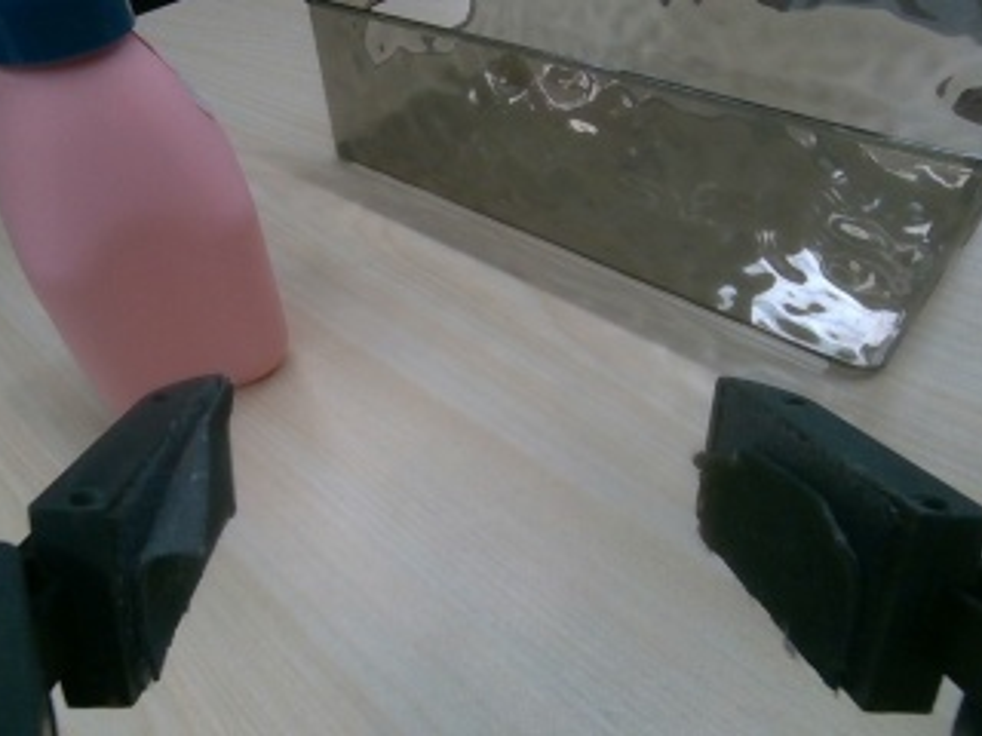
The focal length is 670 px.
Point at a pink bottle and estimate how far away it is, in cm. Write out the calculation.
Pixel: (127, 210)
Opposite edges: (4, 218), (236, 156)
Apparent size = sqrt((236 - 4)**2 + (218 - 156)**2) = 240 px
Real size ~ 6.3 cm
Distance from the camera = focal length * real size / apparent size = 670 * 6.3 / 240 = 17.6 cm
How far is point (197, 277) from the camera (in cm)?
19.3
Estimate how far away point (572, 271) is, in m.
0.262
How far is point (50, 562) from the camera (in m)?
0.066
